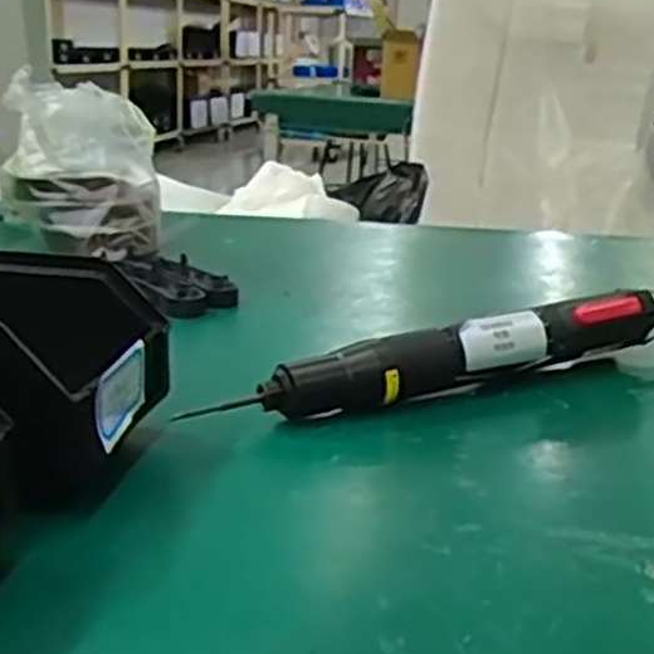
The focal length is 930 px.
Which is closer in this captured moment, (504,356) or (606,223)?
(504,356)

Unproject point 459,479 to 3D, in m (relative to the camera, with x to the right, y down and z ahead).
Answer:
(0.055, 0.063, 0.380)

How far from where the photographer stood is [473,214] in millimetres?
2572

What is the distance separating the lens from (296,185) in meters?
1.12

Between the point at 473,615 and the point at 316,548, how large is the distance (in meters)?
0.07

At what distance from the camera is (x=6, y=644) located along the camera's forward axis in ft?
0.87

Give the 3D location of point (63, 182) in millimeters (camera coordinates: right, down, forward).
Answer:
(-214, -117, 761)

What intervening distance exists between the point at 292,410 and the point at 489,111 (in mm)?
2238

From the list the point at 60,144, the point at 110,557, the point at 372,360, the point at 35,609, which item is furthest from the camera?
the point at 60,144

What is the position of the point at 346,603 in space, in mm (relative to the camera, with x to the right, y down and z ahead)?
(6, 88, 292)

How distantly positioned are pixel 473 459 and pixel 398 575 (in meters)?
0.10

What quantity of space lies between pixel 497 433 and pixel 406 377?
52 mm

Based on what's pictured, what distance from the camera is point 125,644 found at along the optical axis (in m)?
0.27

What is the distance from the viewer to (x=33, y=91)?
756mm

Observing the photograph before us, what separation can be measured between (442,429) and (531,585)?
13.4 cm

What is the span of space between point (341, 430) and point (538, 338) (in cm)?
12.7

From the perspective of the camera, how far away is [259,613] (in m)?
0.29

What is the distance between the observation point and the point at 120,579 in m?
0.31

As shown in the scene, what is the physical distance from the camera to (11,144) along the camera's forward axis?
81.1 centimetres

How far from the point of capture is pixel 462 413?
1.475 ft

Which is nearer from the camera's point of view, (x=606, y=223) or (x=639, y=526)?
(x=639, y=526)

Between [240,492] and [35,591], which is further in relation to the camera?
[240,492]

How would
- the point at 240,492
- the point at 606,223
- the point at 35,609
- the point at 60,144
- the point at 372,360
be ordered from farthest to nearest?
the point at 606,223 → the point at 60,144 → the point at 372,360 → the point at 240,492 → the point at 35,609
